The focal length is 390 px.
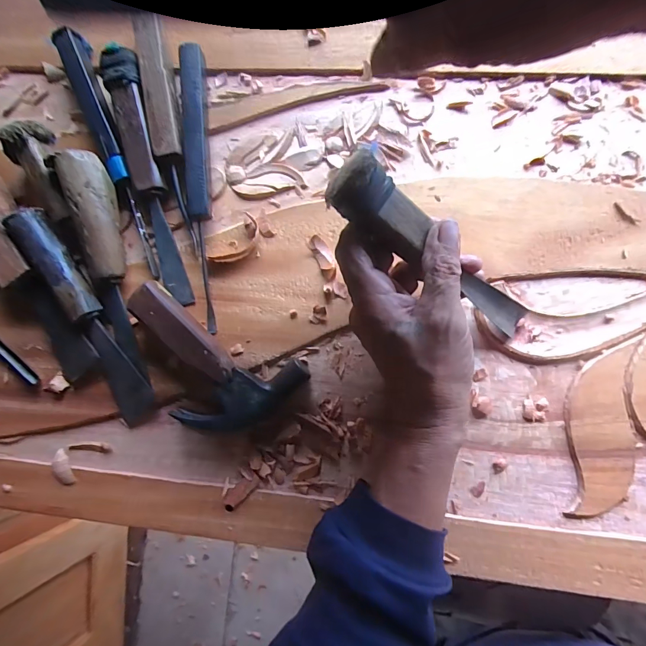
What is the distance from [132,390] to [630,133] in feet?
1.523

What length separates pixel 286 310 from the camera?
1.088 feet

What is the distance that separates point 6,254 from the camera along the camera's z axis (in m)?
0.319

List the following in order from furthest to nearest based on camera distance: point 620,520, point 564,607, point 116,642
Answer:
point 116,642 → point 564,607 → point 620,520

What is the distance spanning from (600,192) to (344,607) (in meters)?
0.359

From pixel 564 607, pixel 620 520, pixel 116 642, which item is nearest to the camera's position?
pixel 620 520

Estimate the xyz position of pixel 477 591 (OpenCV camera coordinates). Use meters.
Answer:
(0.133, 0.231, 0.333)

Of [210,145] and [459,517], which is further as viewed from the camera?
[210,145]

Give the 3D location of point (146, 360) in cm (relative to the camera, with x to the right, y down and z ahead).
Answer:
(-15.4, 3.3, 33.9)

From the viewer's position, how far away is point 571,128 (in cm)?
31.6

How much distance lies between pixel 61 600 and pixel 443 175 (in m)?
1.350

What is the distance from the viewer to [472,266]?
28.0 centimetres

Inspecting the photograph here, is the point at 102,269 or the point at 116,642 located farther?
the point at 116,642

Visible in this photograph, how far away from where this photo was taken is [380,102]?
0.333m

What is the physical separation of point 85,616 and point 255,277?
1304 mm

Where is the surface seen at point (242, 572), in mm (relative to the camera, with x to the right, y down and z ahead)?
(-249, 768, 1195)

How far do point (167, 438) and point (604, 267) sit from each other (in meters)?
0.387

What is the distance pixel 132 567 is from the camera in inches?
47.82

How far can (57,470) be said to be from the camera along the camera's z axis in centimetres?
34.0

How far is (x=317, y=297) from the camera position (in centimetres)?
32.9

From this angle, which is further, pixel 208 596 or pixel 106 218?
pixel 208 596

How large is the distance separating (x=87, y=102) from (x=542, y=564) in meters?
0.527

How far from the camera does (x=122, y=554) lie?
118.1cm
